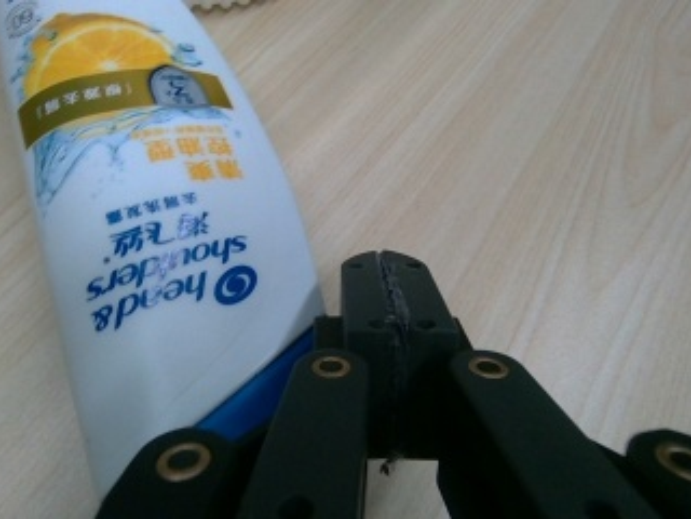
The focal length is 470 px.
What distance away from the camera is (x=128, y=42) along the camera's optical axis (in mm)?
114

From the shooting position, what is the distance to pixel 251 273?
103 mm

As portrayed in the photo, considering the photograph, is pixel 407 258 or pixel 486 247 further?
pixel 486 247

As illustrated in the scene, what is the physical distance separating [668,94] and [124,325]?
0.21m

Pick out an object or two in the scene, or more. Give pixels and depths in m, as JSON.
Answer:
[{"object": "bottle", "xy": [150, 236], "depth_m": 0.096}]

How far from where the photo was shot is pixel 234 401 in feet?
0.28

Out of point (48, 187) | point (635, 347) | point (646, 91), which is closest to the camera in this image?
point (48, 187)

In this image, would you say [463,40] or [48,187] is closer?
[48,187]

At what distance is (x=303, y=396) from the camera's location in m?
0.06

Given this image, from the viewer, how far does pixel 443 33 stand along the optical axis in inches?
7.42

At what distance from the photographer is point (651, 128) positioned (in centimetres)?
17.9

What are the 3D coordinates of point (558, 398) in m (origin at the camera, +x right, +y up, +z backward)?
(0.058, -0.038, -0.129)

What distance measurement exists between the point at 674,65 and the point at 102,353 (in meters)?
0.24

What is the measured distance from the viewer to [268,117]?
15.9 cm

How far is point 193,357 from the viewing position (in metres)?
0.10

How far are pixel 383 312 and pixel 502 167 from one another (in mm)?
100

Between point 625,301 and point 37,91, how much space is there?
0.17 metres

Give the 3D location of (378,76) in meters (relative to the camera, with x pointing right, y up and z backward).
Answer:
(0.012, 0.068, -0.173)
